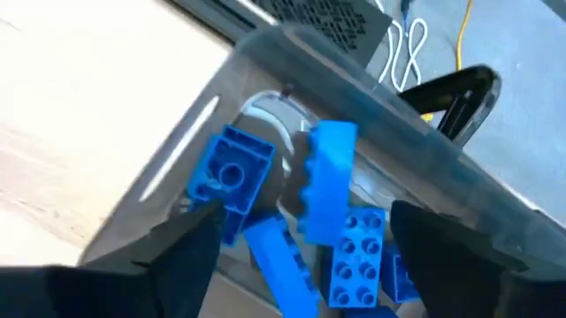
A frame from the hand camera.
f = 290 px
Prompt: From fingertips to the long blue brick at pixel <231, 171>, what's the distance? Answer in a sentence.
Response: Right now, the long blue brick at pixel <231, 171> is 5.3 cm from the gripper tips.

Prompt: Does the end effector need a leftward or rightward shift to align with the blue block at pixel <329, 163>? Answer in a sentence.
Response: In the photo, the blue block at pixel <329, 163> is found to the right of the gripper.

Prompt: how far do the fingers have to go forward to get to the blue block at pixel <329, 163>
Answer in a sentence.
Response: Along where the gripper points, the separation between its tips and the blue block at pixel <329, 163> is 4.9 cm.

